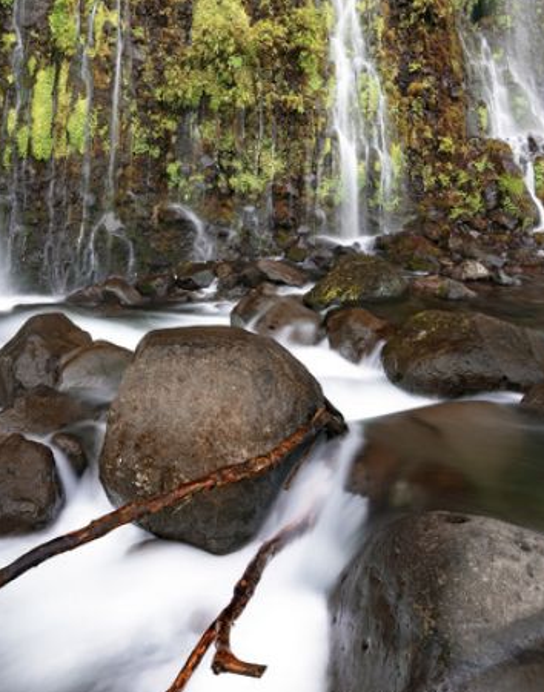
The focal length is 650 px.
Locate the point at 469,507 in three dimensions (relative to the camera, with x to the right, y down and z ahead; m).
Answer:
(0.92, 0.75, 3.26)

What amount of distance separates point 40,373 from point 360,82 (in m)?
7.63

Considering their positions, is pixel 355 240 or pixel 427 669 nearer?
pixel 427 669

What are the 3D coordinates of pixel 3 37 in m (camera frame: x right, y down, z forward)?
(-3.74, -4.31, 8.45)

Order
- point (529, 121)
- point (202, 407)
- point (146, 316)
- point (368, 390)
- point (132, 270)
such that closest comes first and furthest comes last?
point (202, 407)
point (368, 390)
point (146, 316)
point (132, 270)
point (529, 121)

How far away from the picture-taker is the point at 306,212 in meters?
9.90

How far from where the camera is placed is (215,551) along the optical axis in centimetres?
338

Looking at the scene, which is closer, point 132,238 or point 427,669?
point 427,669

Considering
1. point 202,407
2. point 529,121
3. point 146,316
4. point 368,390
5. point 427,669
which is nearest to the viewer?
point 427,669

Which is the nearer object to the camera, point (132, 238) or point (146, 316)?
point (146, 316)

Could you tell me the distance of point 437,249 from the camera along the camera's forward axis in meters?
9.80

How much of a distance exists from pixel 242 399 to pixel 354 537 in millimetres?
842

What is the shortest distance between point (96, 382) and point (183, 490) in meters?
2.79

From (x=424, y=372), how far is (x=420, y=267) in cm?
444

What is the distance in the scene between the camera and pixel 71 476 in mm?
3990

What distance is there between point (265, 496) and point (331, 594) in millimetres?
632

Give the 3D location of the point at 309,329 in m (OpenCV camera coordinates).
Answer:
(0.35, -0.18, 6.40)

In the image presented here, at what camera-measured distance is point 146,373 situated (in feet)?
11.4

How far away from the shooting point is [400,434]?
13.5ft

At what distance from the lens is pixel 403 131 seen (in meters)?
10.5

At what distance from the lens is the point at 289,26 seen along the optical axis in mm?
9699

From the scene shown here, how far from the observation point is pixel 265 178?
31.7 feet

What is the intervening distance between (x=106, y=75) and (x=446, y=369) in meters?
6.72
